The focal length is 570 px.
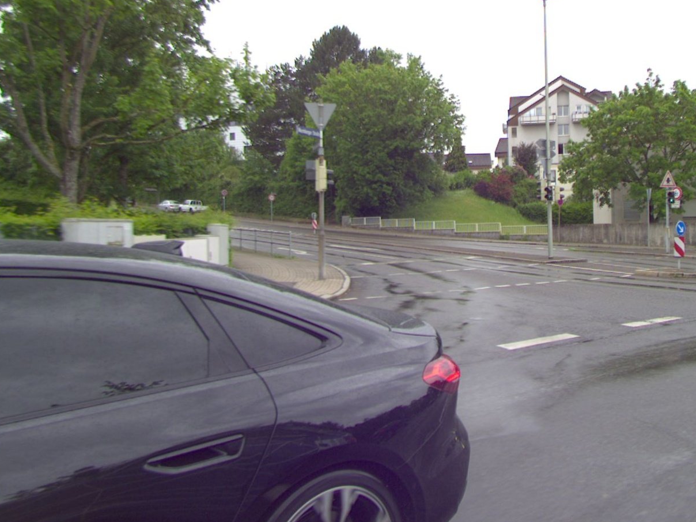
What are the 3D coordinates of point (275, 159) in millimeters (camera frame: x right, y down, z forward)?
(-8422, -11603, 68398)

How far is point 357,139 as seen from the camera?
48964 millimetres

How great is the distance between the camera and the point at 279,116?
6899 cm

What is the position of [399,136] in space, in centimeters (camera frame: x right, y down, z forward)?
(432, -991, 4682)

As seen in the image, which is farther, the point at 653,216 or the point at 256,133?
the point at 256,133

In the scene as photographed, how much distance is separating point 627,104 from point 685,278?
77.2ft

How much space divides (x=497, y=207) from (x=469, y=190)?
6.35 m

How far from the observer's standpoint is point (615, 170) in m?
35.7

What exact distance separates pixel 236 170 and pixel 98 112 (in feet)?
180

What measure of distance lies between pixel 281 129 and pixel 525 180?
110 feet

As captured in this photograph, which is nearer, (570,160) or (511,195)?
(570,160)

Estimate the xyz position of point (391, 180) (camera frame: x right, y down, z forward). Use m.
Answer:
(3.86, -6.76, 49.27)

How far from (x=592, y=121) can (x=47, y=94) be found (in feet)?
108

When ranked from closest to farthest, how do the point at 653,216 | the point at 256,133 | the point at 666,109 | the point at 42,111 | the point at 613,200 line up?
1. the point at 42,111
2. the point at 666,109
3. the point at 653,216
4. the point at 613,200
5. the point at 256,133

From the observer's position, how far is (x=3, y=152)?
30184 mm

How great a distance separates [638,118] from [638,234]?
7.38 meters

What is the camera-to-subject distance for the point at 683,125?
109ft

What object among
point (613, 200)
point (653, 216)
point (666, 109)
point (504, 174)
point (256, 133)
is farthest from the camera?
point (256, 133)

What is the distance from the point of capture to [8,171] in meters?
29.6

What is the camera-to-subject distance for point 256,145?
73559 mm

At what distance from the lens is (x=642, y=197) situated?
36016 millimetres

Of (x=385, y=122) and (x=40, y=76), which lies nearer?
(x=40, y=76)

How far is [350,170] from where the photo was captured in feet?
163
